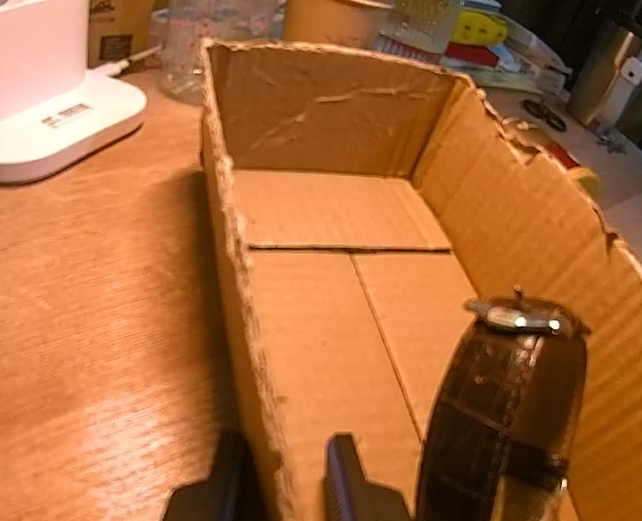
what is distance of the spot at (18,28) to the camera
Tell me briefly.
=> 16.5 cm or so.
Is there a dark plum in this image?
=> no
